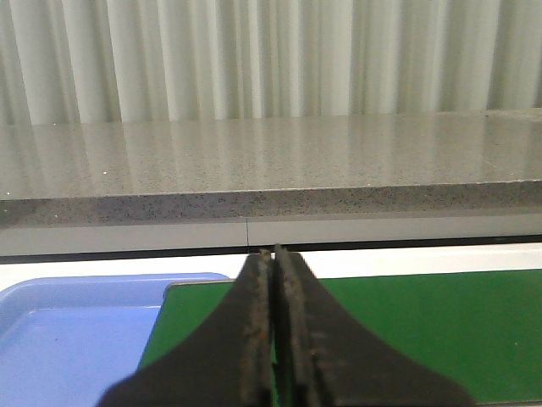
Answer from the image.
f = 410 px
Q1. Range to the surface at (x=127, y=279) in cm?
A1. 48.4

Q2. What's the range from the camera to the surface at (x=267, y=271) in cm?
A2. 10.5

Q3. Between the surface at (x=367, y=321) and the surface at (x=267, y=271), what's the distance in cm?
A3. 25.8

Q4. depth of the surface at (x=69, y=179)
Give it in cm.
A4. 64.8

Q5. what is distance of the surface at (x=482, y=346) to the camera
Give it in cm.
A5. 30.4

